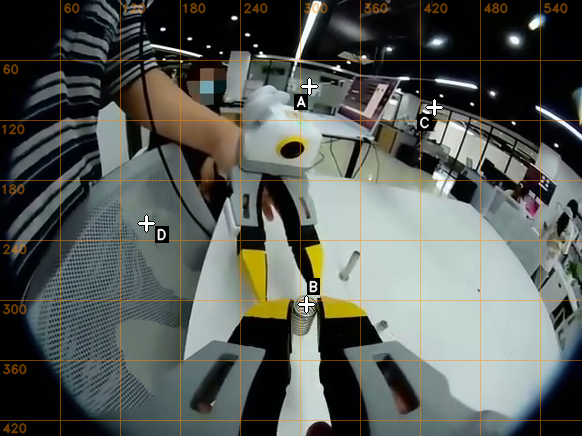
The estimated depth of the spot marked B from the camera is 121 millimetres.
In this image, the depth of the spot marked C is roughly 4321 millimetres.
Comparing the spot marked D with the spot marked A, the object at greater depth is the spot marked A.
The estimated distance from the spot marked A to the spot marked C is 4094 millimetres.
